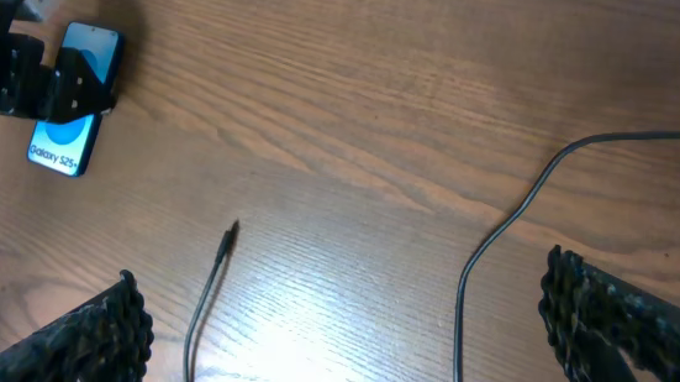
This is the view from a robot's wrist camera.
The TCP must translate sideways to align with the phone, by 27.7cm to the left.
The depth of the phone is 40.5cm.
